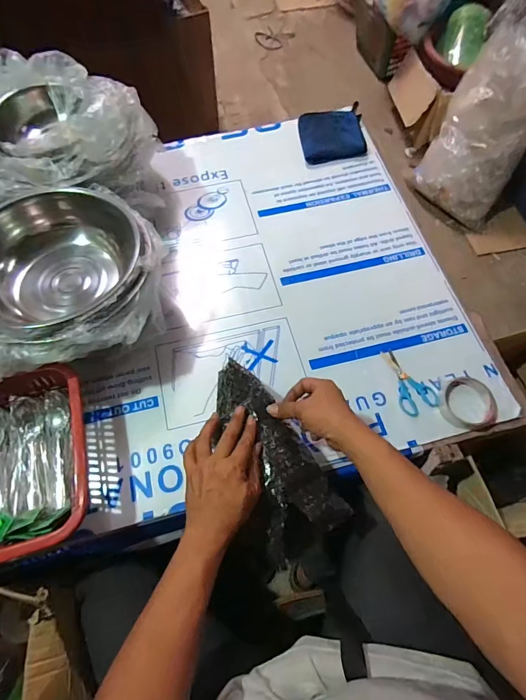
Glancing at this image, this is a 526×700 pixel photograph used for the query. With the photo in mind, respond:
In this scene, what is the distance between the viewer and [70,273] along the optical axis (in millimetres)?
636

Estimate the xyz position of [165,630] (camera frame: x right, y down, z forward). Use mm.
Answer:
(-85, 246, 329)

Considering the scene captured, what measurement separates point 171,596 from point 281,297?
1.663 ft

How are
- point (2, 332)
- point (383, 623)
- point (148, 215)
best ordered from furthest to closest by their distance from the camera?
point (148, 215)
point (2, 332)
point (383, 623)

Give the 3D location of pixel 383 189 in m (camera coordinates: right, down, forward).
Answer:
(0.264, -0.352, 0.824)

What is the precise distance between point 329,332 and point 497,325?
0.90m

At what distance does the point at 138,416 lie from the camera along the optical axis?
2.002ft

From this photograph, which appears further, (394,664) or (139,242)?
(139,242)

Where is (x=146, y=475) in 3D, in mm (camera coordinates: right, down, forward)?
(-177, 190, 569)

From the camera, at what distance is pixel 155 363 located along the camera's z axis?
0.65 m

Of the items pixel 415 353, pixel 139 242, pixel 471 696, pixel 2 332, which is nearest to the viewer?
pixel 471 696

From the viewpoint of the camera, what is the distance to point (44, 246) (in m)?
0.62

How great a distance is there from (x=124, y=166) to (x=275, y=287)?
0.35 metres

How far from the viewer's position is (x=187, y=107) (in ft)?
4.44

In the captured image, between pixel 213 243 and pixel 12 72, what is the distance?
455 millimetres

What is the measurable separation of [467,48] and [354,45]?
2.063ft

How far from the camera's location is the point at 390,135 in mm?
1527

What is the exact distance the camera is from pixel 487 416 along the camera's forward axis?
611 millimetres

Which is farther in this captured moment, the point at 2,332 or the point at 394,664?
the point at 2,332

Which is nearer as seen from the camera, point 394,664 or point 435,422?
point 394,664

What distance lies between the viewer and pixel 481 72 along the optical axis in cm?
110.8

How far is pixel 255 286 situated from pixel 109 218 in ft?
0.91

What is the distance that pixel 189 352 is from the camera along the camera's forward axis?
66.3 centimetres
